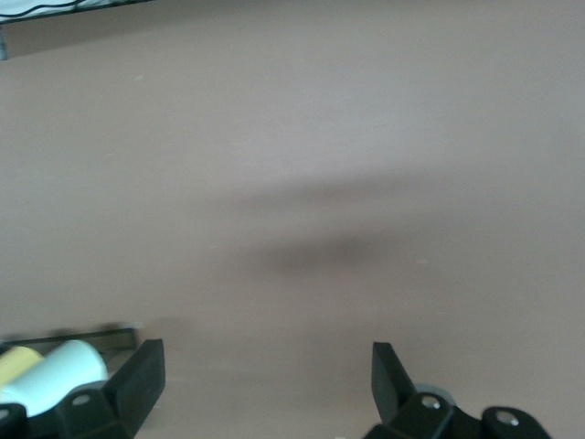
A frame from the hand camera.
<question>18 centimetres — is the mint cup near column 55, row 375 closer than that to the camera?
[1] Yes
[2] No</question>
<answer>[2]</answer>
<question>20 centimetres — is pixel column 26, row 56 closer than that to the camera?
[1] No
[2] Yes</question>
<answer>[1]</answer>
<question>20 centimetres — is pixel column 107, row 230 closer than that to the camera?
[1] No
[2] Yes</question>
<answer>[1]</answer>
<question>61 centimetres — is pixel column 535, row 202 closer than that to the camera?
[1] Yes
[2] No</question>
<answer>[1]</answer>
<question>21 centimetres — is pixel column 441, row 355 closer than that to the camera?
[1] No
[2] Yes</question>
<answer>[1]</answer>
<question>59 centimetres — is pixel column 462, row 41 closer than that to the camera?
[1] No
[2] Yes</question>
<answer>[2]</answer>
